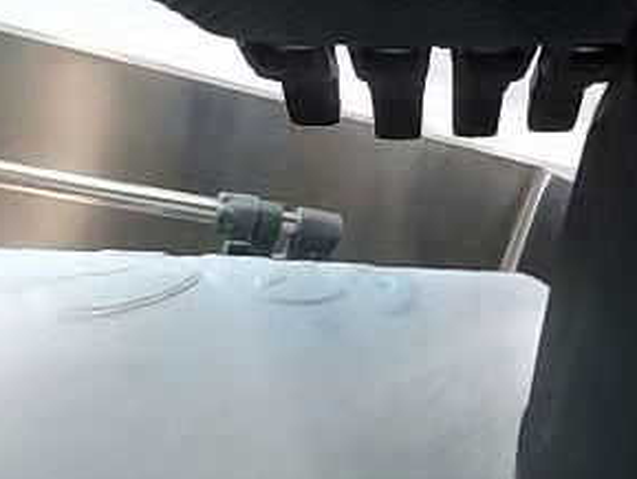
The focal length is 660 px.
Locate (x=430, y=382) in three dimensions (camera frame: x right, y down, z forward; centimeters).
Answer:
(1.9, 2.4, 11.1)

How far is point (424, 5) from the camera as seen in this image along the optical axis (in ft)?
0.225

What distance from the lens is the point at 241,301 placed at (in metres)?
0.113

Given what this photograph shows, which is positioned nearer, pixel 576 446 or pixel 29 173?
pixel 576 446

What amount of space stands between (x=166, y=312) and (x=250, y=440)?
2.4cm

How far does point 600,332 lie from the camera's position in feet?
0.198

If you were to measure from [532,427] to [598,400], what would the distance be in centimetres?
1.5

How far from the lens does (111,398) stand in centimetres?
10.1

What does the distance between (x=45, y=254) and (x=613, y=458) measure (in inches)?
3.50

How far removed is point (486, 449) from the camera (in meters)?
0.107

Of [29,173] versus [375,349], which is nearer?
[375,349]

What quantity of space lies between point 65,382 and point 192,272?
2.4cm

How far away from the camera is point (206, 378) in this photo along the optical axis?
4.12 inches

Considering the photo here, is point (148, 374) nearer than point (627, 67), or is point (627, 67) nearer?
point (627, 67)

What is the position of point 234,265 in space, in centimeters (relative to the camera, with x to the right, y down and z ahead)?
(-1.4, 0.4, 11.7)

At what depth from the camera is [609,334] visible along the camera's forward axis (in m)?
0.059

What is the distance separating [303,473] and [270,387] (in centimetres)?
1.4

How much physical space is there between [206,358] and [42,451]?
0.076 ft

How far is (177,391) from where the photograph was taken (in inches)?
4.06

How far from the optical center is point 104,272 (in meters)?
0.112

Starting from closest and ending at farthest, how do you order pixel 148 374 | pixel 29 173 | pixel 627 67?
1. pixel 627 67
2. pixel 148 374
3. pixel 29 173

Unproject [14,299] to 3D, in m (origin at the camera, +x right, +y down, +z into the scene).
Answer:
(-0.043, 0.008, 0.108)

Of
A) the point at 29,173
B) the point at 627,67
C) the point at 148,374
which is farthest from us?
the point at 29,173
